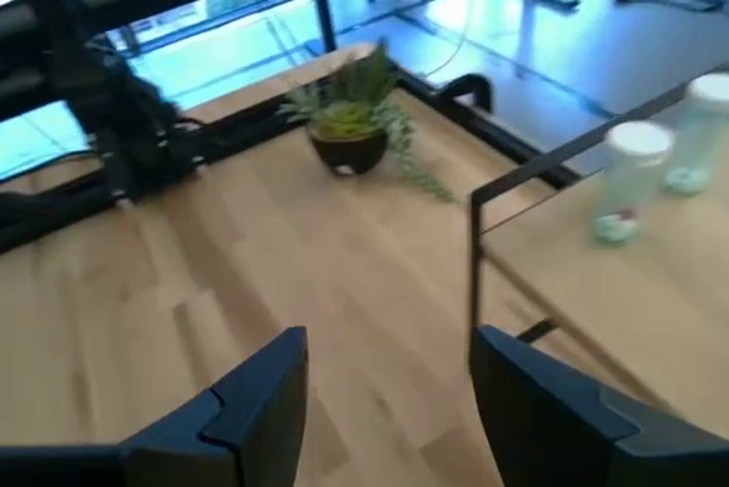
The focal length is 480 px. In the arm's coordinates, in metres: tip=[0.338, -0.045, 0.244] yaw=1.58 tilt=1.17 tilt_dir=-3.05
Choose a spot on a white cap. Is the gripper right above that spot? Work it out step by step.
White cap: pixel (723, 92)
Spot straight below the gripper: below the image
Gap right in the image ≈ 0.166 m
Gap up in the image ≈ 0.159 m
Image right, in the arm's axes = (cos(yaw), sin(yaw)) = (cos(1.58), sin(1.58)) = (-0.009, 1.000)
Image up, in the arm's axes = (-sin(yaw), cos(yaw)) = (-1.000, -0.009)
Move = gap right × image right + gap up × image up = 0.166 × (-0.009, 1.000) + 0.159 × (-1.000, -0.009) = (-0.160, 0.165) m
New position = tip + move = (0.338, -0.045) + (-0.160, 0.165) = (0.178, 0.120) m
Length of the move = √((-0.160)² + 0.165²) = 0.230 m
Lined up (within 0.02 m)? 0.230 ≥ 0.02, so no
